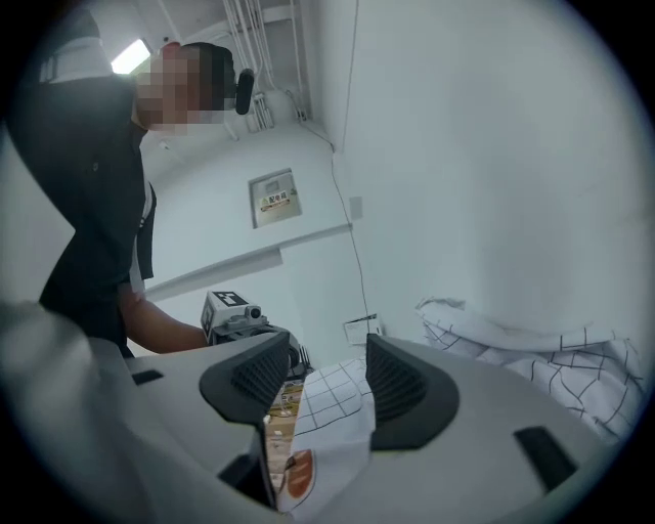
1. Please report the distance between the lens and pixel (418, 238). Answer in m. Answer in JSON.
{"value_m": 0.664}
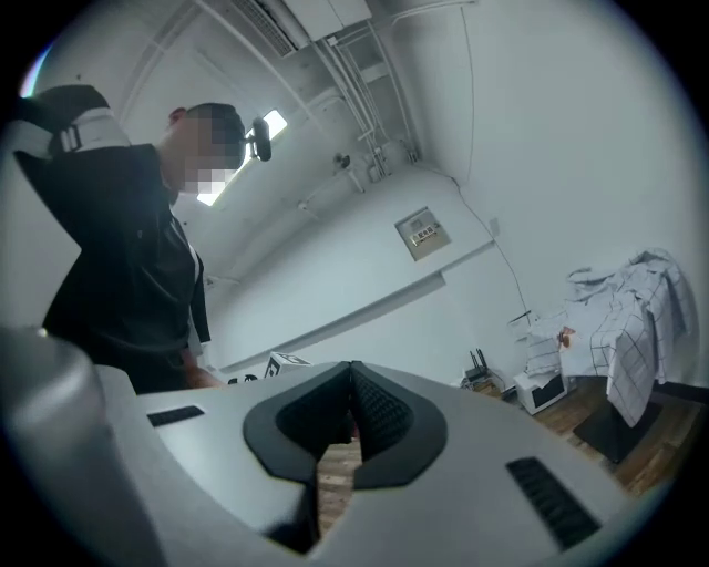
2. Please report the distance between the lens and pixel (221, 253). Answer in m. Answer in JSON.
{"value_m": 2.557}
